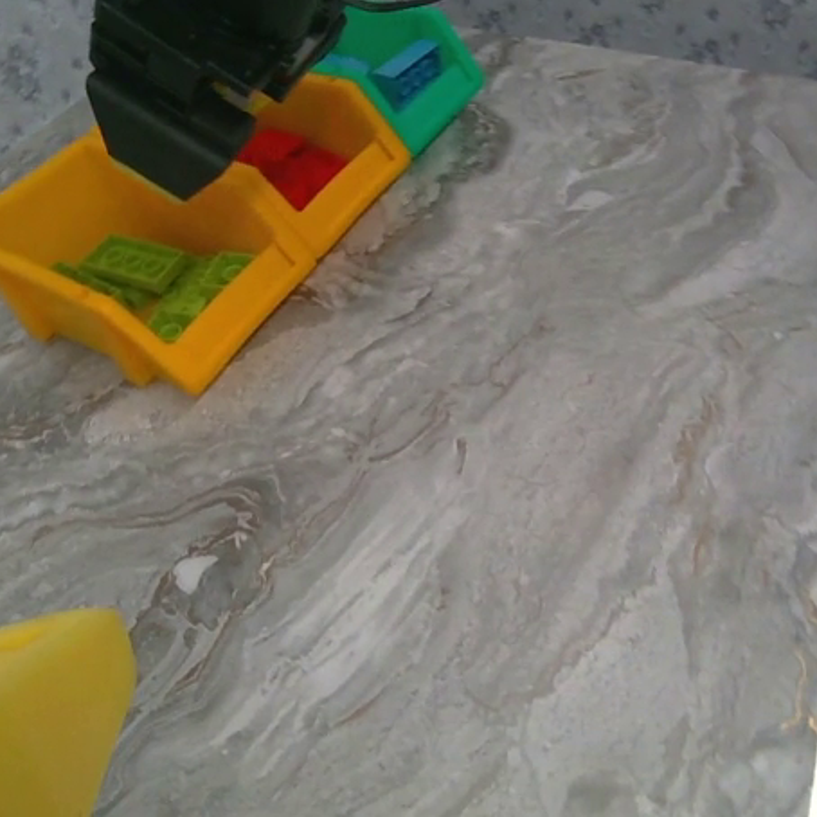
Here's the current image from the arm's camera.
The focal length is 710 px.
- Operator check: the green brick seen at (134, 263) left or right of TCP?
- left
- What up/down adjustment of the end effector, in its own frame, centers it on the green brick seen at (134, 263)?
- 55 millimeters down
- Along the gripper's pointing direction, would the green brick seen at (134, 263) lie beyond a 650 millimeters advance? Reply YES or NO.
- NO
